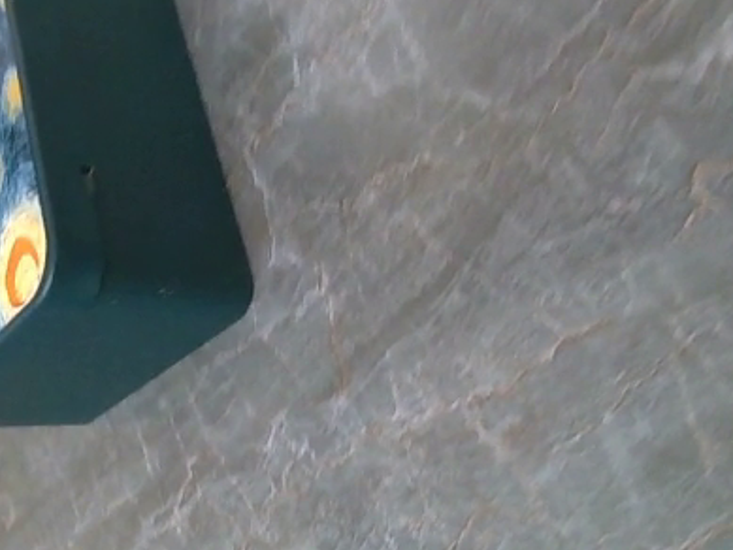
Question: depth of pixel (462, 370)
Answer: Roughly 19.5 centimeters

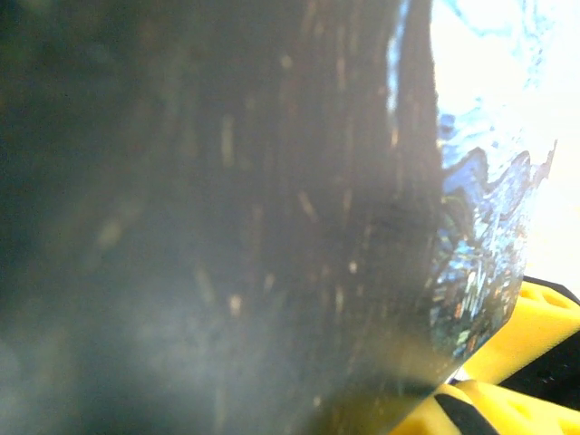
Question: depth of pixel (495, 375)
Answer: Roughly 15.2 centimeters

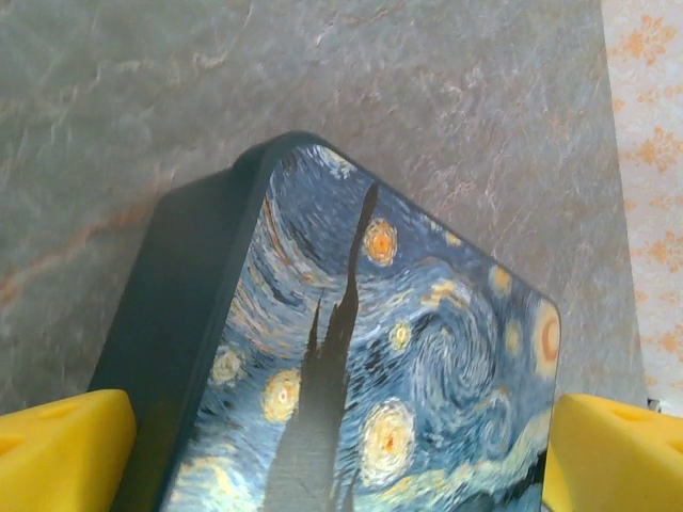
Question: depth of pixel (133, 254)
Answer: Roughly 14.2 centimeters

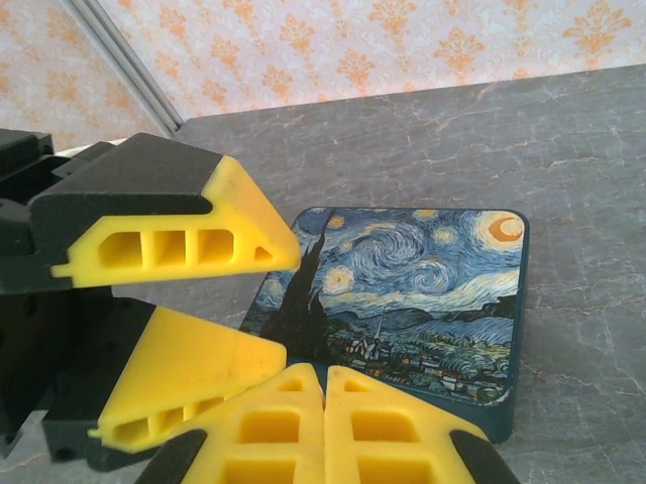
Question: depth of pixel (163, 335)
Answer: Roughly 15.3 centimeters

